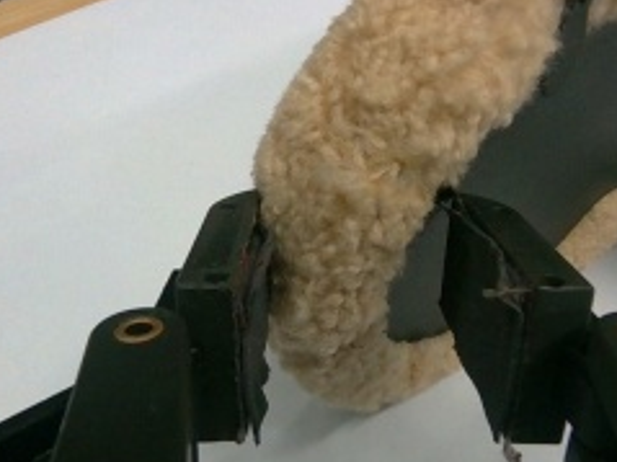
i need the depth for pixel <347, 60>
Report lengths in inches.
Around 3.4 inches.
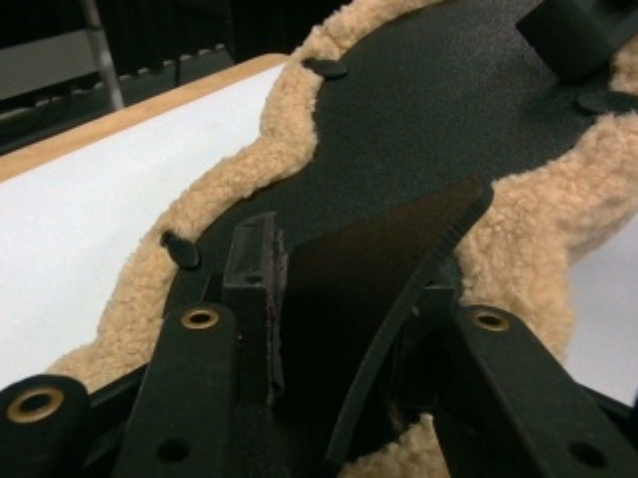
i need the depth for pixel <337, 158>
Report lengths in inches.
Around 5.6 inches.
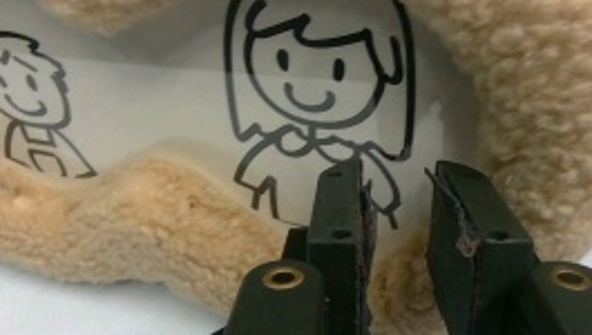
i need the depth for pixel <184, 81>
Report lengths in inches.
Around 4.9 inches.
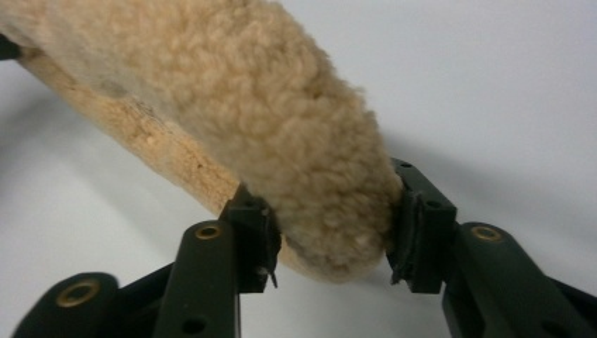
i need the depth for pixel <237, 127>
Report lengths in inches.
Around 3.1 inches.
